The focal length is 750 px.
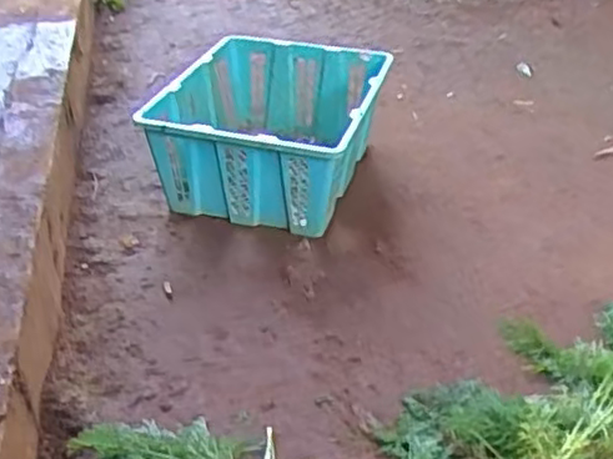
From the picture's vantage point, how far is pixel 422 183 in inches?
62.41

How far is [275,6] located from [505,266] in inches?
59.69

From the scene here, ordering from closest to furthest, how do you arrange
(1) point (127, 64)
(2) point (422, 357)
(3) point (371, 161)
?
(2) point (422, 357)
(3) point (371, 161)
(1) point (127, 64)

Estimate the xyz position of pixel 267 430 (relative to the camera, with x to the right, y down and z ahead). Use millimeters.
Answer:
(-52, 271, 1007)

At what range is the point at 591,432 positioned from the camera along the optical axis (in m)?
0.931

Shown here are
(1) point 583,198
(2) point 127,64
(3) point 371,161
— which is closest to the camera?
(1) point 583,198

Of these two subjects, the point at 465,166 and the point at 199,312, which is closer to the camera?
the point at 199,312

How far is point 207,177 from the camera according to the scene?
142.1 cm

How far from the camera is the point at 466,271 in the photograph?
1.348 meters

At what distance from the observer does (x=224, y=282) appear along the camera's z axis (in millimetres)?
1317

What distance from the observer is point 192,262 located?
135.9 cm

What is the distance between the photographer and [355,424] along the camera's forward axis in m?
1.031

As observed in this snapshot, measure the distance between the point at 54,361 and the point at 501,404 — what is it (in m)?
0.649

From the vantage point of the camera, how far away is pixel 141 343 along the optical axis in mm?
1175

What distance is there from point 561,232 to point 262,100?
75.4cm

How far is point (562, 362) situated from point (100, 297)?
75.3 centimetres

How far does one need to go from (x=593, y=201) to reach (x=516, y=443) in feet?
2.398

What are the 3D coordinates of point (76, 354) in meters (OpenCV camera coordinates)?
(-0.349, 0.191, 1.140)

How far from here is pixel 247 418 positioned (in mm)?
1032

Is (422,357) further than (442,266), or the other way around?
(442,266)

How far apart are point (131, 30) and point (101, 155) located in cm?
82.0

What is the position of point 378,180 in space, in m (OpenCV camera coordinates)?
(0.158, -0.108, 1.633)

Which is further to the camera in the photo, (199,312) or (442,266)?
(442,266)
